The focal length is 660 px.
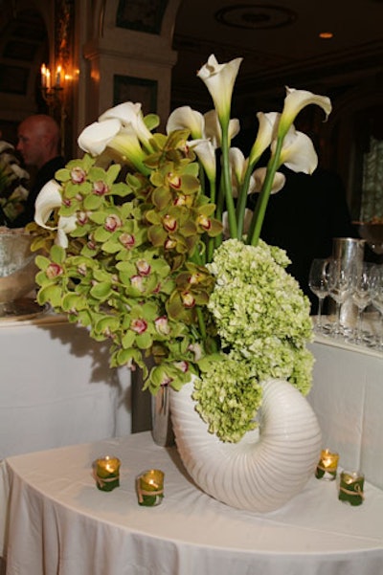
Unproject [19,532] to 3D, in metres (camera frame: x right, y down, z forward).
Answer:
(-0.33, 0.47, 1.25)

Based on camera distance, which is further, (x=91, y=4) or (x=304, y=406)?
(x=91, y=4)

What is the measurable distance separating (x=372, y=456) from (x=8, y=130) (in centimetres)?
1073

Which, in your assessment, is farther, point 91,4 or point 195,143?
point 91,4

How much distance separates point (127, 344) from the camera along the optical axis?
113 cm

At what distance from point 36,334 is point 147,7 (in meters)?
4.29

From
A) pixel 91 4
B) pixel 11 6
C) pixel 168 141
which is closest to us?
pixel 168 141

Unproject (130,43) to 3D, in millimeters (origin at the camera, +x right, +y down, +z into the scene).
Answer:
(-489, -1964, 5297)

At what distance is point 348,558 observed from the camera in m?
1.05

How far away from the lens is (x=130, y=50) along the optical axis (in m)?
5.30

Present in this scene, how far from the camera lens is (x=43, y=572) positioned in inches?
48.8

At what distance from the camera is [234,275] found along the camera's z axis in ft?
3.66

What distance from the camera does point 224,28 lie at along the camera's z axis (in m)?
8.62

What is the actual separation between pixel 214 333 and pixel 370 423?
17.1 inches

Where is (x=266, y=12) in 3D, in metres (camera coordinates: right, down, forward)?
(0.90, -3.28, 7.85)

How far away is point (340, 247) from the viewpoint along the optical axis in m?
1.64

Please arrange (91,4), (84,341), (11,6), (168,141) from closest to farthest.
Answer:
(168,141)
(84,341)
(91,4)
(11,6)

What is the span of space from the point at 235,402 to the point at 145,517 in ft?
0.83

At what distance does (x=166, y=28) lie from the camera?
5.36 meters

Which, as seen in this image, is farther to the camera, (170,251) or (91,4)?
(91,4)

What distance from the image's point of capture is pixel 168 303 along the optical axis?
113 centimetres

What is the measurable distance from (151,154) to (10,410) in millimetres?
904

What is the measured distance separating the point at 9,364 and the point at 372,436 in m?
0.91
